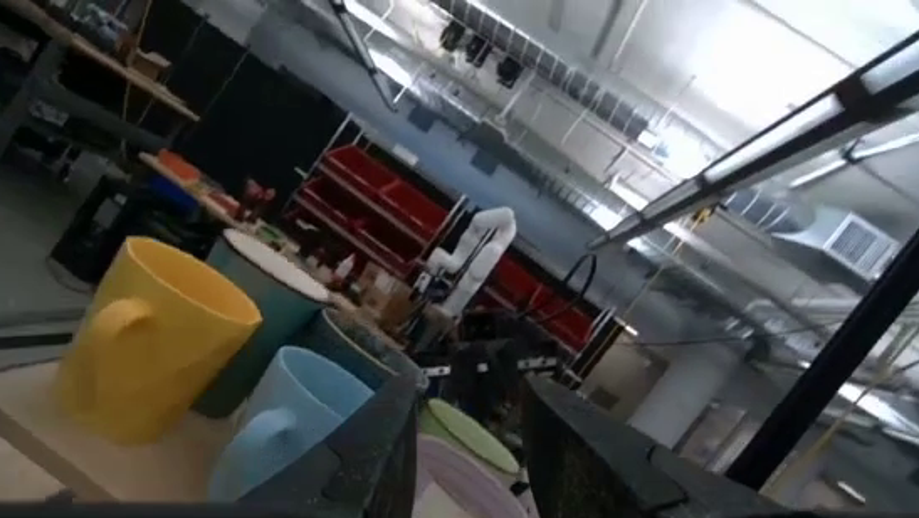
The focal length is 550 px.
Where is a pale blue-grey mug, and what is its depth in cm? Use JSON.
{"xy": [308, 394], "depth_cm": 28.4}
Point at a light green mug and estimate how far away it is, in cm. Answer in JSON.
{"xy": [446, 422], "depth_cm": 41.2}
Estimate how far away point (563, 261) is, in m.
4.61
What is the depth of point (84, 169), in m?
4.16
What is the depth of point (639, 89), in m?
3.82
